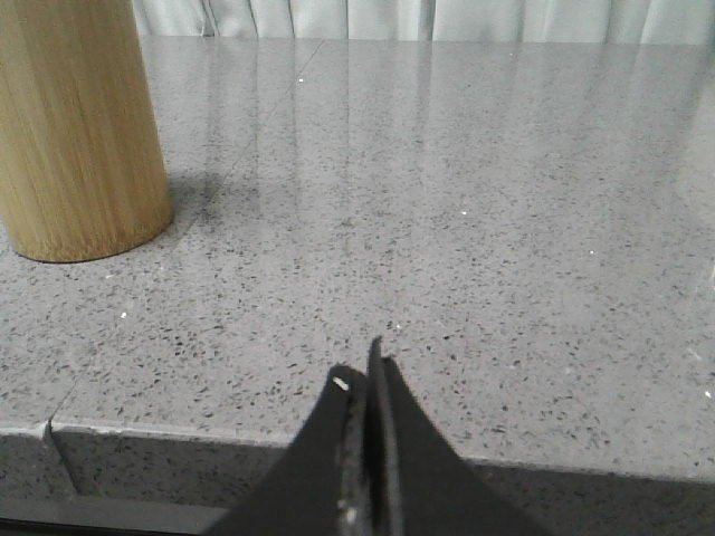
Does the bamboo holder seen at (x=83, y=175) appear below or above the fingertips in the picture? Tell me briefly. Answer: The bamboo holder seen at (x=83, y=175) appears above the fingertips in the picture.
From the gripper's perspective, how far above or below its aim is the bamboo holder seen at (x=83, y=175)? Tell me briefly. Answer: You need 1.7 cm up.
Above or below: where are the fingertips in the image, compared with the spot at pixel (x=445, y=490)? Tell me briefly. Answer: The fingertips appear above the spot at pixel (x=445, y=490) in the image.
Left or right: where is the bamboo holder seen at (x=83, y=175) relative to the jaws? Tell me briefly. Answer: The answer is left.
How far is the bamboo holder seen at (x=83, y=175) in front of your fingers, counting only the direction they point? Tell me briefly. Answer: About 14.6 cm along the axis.
